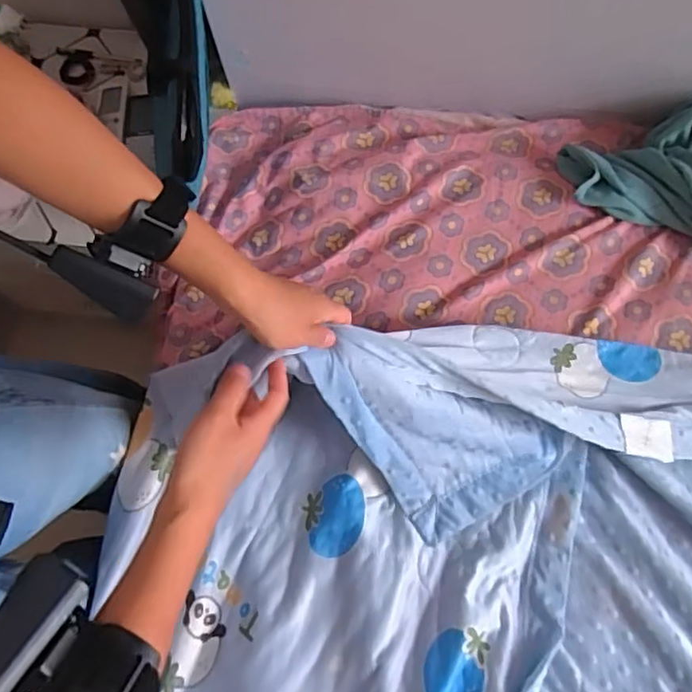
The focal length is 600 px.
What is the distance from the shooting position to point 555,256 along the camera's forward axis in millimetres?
725

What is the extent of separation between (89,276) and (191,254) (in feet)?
0.219

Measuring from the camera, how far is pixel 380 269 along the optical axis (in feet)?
2.415

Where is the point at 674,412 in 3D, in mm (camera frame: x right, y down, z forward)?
(345, 63, 645)

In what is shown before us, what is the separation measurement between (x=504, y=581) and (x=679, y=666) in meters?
0.170

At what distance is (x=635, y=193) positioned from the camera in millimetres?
706

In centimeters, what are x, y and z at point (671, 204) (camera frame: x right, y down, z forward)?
(39.0, -17.3, 69.3)

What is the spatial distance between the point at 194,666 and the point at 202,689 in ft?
0.068

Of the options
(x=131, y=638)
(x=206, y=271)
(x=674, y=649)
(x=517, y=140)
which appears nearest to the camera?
(x=131, y=638)

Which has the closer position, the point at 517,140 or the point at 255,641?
the point at 255,641

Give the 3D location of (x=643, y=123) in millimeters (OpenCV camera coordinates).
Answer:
(396, -298, 750)

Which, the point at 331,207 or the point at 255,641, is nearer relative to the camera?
the point at 255,641

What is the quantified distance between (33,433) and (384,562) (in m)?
0.363

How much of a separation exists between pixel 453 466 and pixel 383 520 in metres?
0.093

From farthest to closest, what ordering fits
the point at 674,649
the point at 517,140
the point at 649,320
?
the point at 517,140
the point at 649,320
the point at 674,649

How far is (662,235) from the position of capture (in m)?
0.716

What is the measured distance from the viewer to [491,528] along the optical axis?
660mm

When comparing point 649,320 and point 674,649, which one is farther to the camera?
point 649,320

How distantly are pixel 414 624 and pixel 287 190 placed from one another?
1.689 ft

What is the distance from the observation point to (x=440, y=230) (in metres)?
0.739

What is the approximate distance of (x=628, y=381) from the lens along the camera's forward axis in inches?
25.94

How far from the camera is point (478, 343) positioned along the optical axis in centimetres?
63.5

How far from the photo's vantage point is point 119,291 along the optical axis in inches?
15.64
